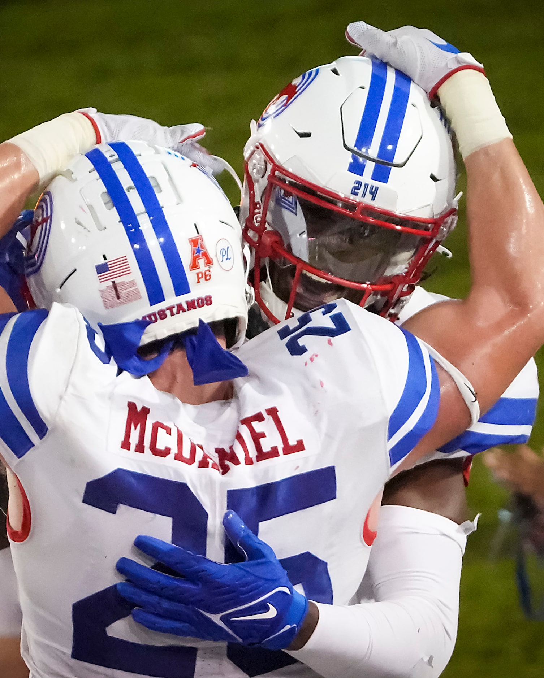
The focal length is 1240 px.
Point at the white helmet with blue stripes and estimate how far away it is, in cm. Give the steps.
Position in the image: (347, 188)
Edges: (312, 306), (380, 62)
Size in the image = √((380 - 312)² + (306 - 62)²) = 253 px
Physical size ≈ 30.0 cm
Depth = focal length × physical size / size in the image = 1240 × 30.0 / 253 = 147.0 cm
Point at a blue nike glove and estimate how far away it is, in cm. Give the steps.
Position in the image: (216, 592)
Edges: (118, 570), (306, 607)
Size in the image = √((306 - 118)² + (607 - 570)²) = 192 px
Physical size ≈ 18.3 cm
Depth = focal length × physical size / size in the image = 1240 × 18.3 / 192 = 118.2 cm
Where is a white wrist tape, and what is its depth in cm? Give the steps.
Position in the image: (473, 111)
Edges: (456, 72), (486, 145)
Size in the image = √((486 - 456)² + (145 - 72)²) = 79 px
Physical size ≈ 9.2 cm
Depth = focal length × physical size / size in the image = 1240 × 9.2 / 79 = 144.4 cm
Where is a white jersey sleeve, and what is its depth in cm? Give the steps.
Position in the image: (501, 413)
Edges: (417, 287), (513, 443)
Size in the image = √((513 - 417)² + (443 - 287)²) = 183 px
Physical size ≈ 21.0 cm
Depth = focal length × physical size / size in the image = 1240 × 21.0 / 183 = 142.3 cm
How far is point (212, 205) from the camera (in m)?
1.288
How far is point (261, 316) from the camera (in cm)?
153.9
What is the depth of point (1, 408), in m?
1.149
